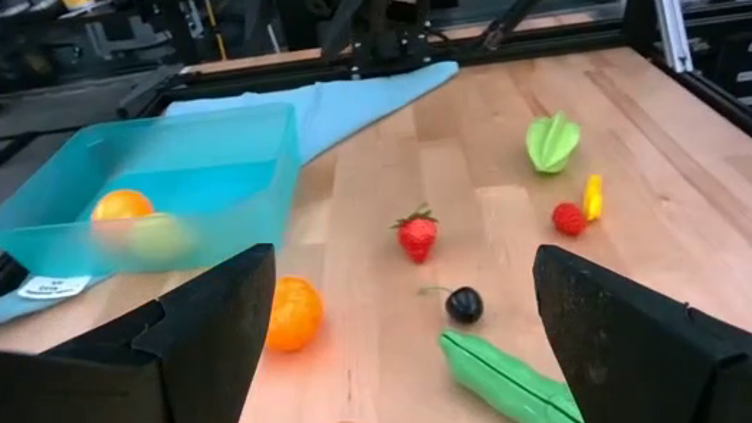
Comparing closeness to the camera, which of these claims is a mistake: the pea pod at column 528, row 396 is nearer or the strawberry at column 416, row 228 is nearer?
The strawberry is nearer
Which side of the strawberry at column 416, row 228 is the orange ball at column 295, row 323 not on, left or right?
Right
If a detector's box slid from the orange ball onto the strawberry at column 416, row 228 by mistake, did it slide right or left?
Right
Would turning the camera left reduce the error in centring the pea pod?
No
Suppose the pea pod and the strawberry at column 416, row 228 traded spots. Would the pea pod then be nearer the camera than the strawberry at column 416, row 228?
No
